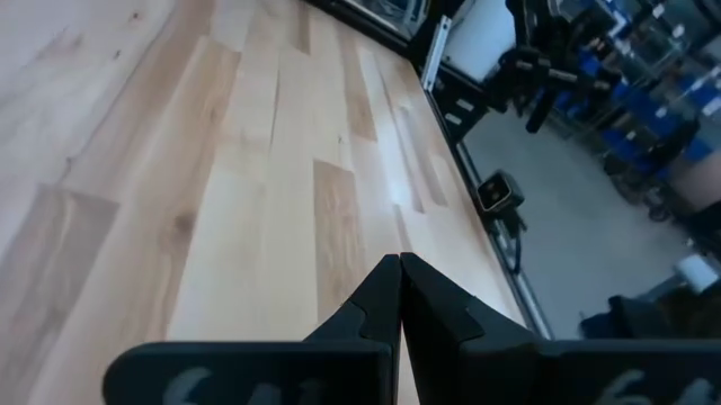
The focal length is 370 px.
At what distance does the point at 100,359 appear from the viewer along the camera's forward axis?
6.59 inches

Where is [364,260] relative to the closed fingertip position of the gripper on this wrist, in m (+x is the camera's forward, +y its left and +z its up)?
(0.194, 0.010, -0.026)

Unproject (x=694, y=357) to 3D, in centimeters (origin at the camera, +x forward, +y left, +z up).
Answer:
(3.4, -3.1, -1.4)

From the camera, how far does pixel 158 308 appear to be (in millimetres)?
195

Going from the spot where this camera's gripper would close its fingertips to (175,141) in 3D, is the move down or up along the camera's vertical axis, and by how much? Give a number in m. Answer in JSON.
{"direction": "up", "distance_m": 0.069}

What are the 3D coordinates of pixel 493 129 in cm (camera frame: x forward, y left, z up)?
(349.6, -125.0, 73.8)

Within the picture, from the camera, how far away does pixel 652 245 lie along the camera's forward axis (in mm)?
3739

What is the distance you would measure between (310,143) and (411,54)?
0.48 meters

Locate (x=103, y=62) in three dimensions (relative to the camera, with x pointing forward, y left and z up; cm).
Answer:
(29.0, 21.0, 11.6)

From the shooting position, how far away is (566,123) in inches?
173.30

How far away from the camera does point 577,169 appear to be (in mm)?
4113

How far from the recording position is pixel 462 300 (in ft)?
0.24

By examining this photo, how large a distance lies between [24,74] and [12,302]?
170mm

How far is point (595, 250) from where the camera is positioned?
2.90 meters

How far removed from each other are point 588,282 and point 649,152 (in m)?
2.52

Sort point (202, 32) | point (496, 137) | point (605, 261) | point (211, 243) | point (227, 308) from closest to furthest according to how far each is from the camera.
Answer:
point (227, 308)
point (211, 243)
point (202, 32)
point (605, 261)
point (496, 137)

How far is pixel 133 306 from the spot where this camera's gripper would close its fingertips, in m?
0.16

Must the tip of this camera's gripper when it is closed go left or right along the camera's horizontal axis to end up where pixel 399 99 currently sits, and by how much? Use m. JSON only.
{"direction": "right", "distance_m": 0.047}

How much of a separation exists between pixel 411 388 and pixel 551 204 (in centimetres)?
319.0

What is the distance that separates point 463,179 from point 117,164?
41.0 centimetres

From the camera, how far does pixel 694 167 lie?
3.79m

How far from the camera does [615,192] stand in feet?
13.83

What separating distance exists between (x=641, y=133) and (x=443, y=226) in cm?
476.7

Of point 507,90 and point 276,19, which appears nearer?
point 276,19

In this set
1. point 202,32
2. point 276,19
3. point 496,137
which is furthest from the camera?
point 496,137

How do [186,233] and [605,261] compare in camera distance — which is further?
[605,261]

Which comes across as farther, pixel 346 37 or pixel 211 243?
pixel 346 37
